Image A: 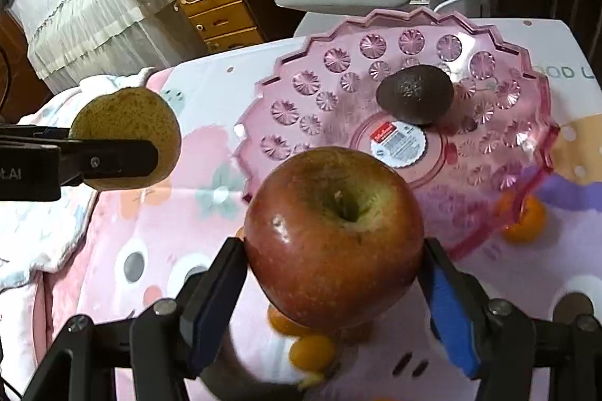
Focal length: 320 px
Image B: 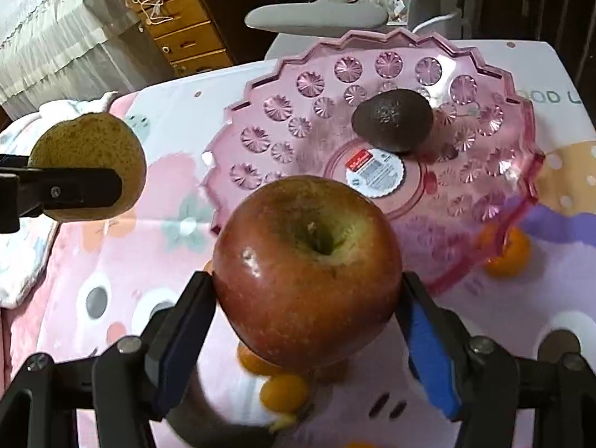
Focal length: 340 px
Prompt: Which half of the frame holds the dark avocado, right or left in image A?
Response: right

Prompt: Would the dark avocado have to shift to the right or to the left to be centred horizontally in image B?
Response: left

